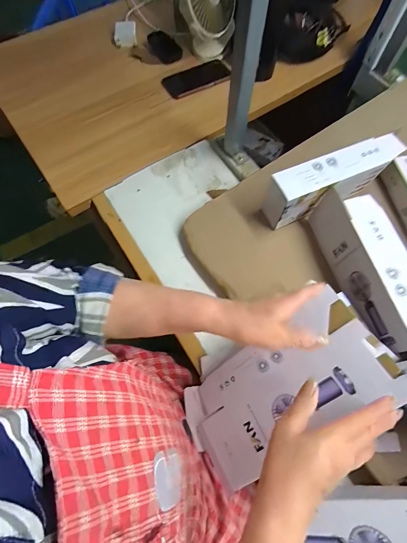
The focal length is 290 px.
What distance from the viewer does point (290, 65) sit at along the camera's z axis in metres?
0.72

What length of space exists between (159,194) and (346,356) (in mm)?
436

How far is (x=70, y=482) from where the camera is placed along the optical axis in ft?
0.58

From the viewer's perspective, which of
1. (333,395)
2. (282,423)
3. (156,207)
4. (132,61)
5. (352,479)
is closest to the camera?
(282,423)

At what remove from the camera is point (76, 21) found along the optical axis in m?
0.78

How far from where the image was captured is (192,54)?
732 mm

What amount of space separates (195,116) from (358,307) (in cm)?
53.1

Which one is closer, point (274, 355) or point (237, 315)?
point (237, 315)

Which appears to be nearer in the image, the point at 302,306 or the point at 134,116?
the point at 302,306

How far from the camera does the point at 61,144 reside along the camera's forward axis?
2.124 feet

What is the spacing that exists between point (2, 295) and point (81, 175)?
1.537 ft

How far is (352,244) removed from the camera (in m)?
0.43

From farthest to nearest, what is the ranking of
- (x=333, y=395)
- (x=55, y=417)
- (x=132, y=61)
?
1. (x=132, y=61)
2. (x=333, y=395)
3. (x=55, y=417)

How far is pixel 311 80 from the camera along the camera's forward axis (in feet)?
2.37

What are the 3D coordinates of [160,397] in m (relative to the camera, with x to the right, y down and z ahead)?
(-0.053, 0.155, 0.358)

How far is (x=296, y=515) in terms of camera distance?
9.46 inches

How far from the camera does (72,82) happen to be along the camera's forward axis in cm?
70.3

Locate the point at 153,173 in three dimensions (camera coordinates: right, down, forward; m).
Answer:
(-0.103, -0.203, 0.602)

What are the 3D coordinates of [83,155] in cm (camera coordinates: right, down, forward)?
(-25.6, -24.8, 62.4)

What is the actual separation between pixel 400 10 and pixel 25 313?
0.85 meters

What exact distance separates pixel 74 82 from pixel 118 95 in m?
0.11

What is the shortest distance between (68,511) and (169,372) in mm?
310

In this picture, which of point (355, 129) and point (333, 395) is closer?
point (333, 395)
